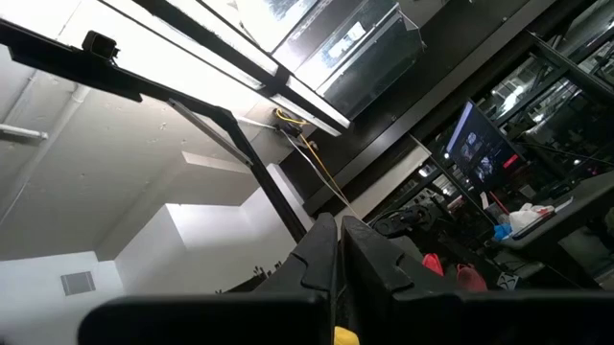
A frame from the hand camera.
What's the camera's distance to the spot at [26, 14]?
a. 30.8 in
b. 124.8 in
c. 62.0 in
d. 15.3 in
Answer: c
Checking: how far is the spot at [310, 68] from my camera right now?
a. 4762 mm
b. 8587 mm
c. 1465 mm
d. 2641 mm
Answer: d
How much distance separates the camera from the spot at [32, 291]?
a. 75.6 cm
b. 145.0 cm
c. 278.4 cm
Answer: c
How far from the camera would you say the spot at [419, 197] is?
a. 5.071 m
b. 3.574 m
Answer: b
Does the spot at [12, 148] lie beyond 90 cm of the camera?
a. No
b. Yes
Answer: b
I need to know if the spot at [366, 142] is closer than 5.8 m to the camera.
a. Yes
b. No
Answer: a
